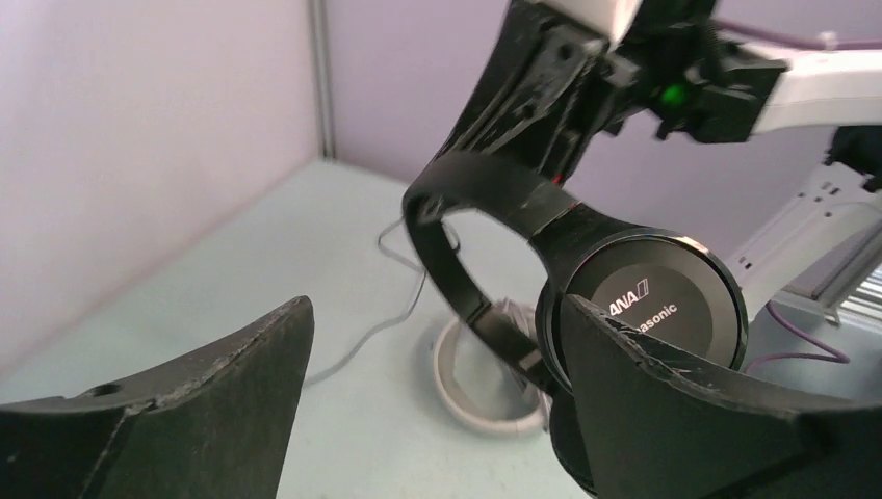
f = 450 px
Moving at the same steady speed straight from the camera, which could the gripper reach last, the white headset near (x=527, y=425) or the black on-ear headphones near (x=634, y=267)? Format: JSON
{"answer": "the white headset"}
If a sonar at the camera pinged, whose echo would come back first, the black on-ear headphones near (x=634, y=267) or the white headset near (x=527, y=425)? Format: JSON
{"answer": "the black on-ear headphones"}
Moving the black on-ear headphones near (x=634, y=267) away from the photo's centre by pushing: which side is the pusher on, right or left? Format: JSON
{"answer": "left"}
